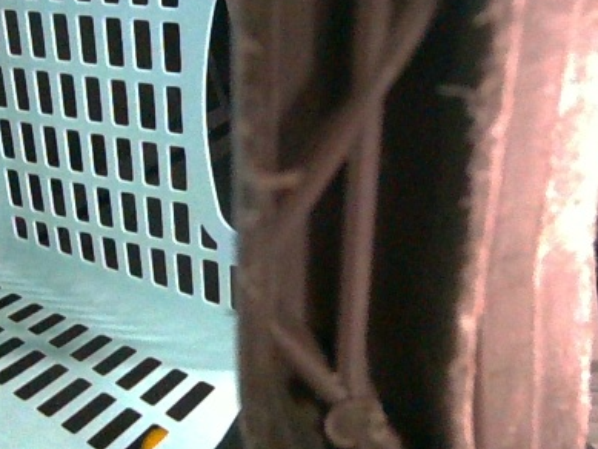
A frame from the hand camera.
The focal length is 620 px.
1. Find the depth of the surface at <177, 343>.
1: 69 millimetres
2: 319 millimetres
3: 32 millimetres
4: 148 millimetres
2
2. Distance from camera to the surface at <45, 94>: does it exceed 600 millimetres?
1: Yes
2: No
2
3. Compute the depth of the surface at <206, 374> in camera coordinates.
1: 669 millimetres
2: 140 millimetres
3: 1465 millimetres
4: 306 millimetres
4
